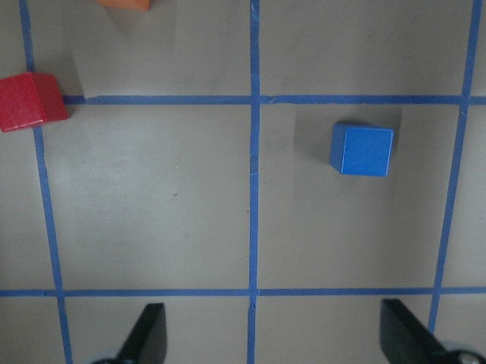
To center the blue block at x=361, y=145 on the tool axis, the gripper moves 10.7 centimeters to the right and 7.2 centimeters up.
To point right at the red block at x=31, y=98, I need to shift 22.2 centimeters to the left and 11.8 centimeters up.
